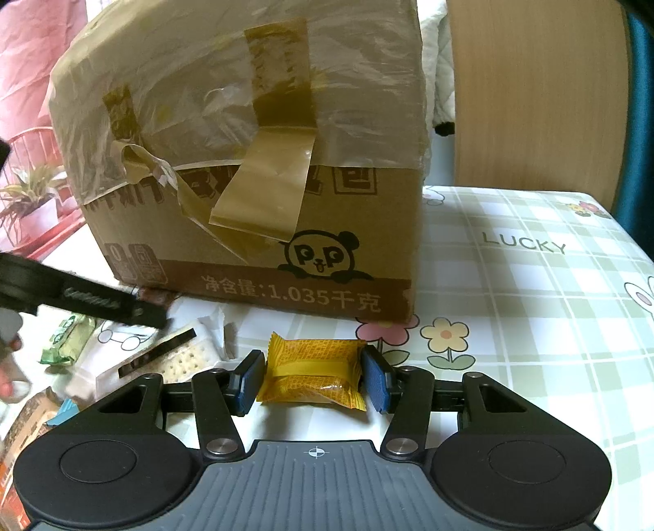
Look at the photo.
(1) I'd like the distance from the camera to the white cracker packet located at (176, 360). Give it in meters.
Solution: The camera is 0.159 m from the white cracker packet located at (176, 360).
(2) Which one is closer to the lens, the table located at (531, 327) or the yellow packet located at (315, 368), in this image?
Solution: The yellow packet.
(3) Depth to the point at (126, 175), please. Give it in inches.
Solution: Close to 6.6 in.
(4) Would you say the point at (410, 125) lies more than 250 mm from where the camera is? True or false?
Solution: false
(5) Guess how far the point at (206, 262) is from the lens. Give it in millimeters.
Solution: Looks like 203 mm.
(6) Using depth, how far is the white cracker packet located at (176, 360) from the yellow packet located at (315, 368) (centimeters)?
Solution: approx 8.7 cm
